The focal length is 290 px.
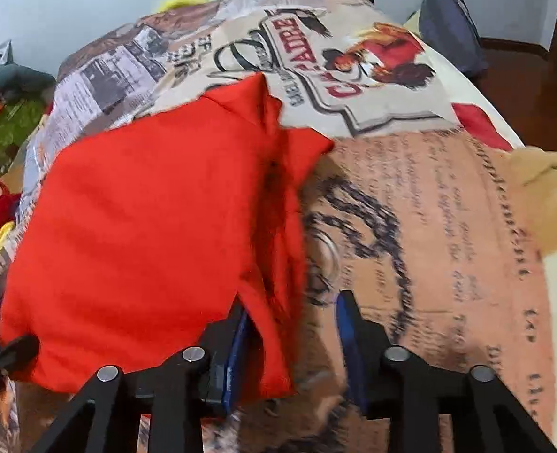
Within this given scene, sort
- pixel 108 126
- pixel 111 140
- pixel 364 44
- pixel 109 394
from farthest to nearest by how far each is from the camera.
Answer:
pixel 108 126
pixel 364 44
pixel 111 140
pixel 109 394

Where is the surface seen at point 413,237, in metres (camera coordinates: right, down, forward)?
(0.097, 0.008, 0.193)

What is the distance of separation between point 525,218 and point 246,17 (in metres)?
0.48

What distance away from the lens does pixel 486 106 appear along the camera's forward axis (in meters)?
0.29

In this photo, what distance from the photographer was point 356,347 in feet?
0.27

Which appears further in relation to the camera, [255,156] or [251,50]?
[251,50]

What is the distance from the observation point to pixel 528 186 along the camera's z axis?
171 mm

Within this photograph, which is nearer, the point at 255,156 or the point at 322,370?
the point at 322,370

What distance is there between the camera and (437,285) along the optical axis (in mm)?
169

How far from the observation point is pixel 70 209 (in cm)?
17.8

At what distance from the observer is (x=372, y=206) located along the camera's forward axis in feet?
0.70

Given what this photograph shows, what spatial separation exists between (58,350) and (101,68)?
55.3 cm

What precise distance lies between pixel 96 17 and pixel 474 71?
1798 millimetres

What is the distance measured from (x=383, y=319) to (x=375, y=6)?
1.47 m

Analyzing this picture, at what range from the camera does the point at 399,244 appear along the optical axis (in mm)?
194

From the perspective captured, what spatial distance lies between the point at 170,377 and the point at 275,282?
0.08 meters

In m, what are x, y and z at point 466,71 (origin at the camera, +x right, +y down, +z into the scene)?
(0.817, -0.691, 0.939)

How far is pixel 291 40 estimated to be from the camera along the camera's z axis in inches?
14.34

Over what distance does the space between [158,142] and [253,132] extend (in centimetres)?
7.2

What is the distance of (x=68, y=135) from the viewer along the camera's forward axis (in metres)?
0.43

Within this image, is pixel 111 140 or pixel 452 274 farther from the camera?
pixel 111 140

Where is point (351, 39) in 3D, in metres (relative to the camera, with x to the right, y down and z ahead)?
(0.107, -0.286, 0.365)

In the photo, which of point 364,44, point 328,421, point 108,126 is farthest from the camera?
point 108,126
